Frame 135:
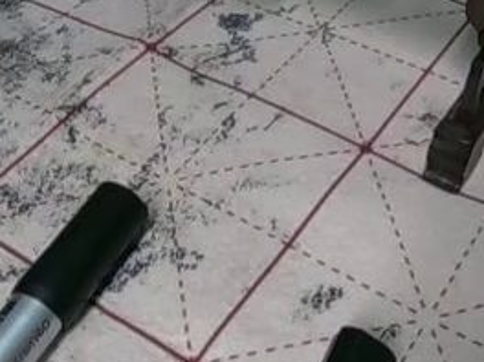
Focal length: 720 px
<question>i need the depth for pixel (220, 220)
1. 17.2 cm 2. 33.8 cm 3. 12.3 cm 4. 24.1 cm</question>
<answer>4. 24.1 cm</answer>
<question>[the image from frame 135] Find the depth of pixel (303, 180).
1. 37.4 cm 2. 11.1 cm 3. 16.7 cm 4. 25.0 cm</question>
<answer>4. 25.0 cm</answer>
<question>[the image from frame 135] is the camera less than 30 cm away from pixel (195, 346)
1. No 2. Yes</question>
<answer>2. Yes</answer>
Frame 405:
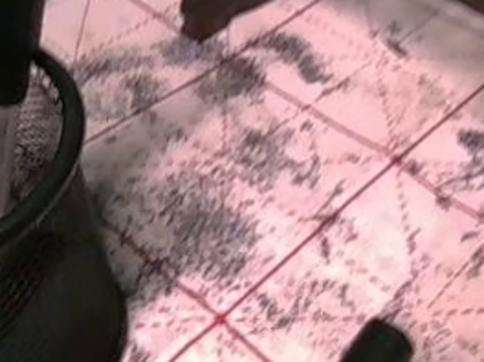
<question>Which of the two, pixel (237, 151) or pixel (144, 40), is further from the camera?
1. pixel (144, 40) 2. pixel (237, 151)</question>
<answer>1. pixel (144, 40)</answer>
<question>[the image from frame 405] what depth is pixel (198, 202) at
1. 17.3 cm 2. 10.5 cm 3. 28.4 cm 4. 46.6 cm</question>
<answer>3. 28.4 cm</answer>
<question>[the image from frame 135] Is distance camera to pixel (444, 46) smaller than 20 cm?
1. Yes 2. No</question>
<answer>2. No</answer>
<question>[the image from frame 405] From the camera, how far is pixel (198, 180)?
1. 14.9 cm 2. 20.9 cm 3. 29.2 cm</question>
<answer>3. 29.2 cm</answer>
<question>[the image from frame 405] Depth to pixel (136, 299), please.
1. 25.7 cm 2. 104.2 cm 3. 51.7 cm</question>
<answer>1. 25.7 cm</answer>
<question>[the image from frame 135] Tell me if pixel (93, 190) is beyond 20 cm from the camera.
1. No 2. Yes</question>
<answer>2. Yes</answer>
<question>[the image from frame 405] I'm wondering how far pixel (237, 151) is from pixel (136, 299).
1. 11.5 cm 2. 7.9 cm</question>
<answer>2. 7.9 cm</answer>
